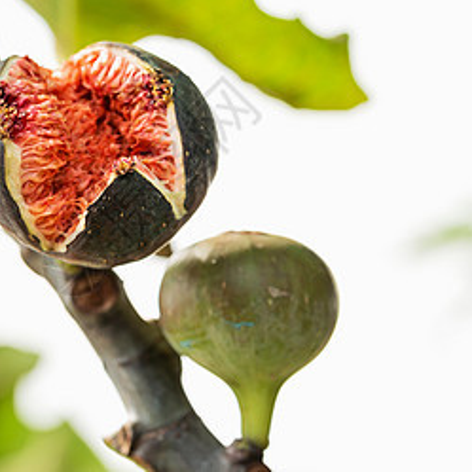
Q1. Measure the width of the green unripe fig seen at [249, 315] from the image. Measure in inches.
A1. 1.4 inches.

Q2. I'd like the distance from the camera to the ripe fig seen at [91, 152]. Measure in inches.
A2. 11.7 inches.

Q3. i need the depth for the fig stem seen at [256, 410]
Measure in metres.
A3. 0.312 metres.

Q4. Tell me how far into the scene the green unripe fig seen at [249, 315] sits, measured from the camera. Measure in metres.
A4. 0.305 metres.

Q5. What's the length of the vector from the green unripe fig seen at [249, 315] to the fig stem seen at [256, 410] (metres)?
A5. 0.022 metres.

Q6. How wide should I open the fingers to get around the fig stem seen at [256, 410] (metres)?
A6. 0.006 metres.

